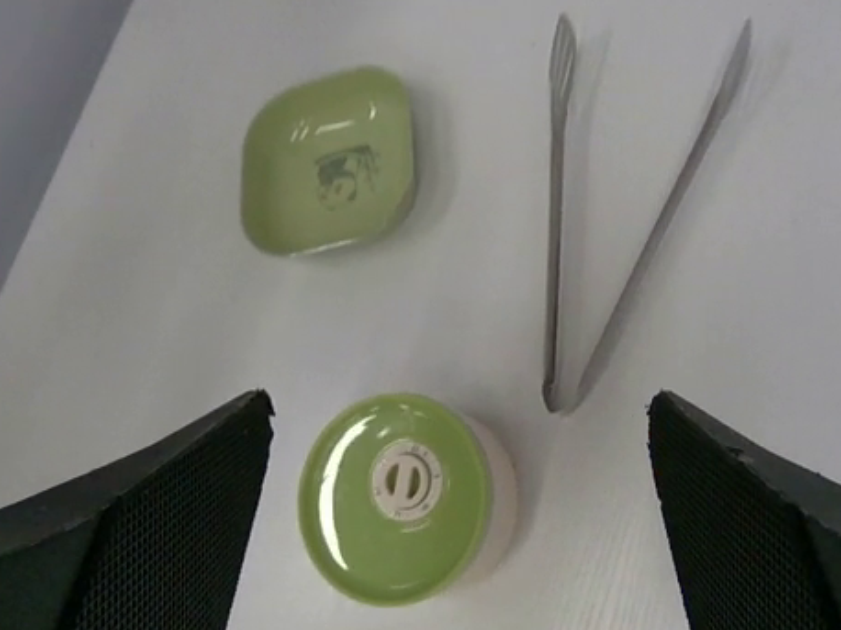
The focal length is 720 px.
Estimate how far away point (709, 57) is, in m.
0.485
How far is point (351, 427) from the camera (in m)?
0.420
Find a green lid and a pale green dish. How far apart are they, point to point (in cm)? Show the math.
Green lid: at (395, 482), depth ≈ 40.2 cm
Pale green dish: at (331, 144), depth ≈ 57.3 cm
Difference in the image plane ≈ 23.7 cm
Depth difference = 57.3 − 40.2 = 17.1 cm
Total distance = √(difference in the image plane² + depth difference²) = √(23.7² + 17.1²) = 29.2 cm
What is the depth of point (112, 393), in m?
0.584
